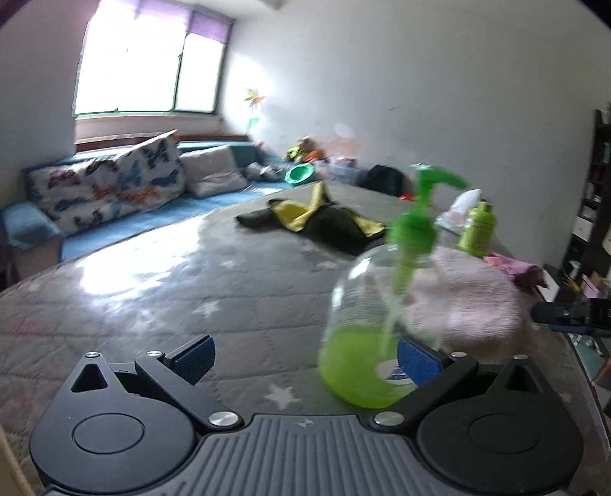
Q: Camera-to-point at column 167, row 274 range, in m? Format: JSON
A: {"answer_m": 0.31}
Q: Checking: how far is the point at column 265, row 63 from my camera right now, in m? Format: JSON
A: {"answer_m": 2.55}
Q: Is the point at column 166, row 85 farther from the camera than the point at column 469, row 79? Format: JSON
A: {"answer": true}
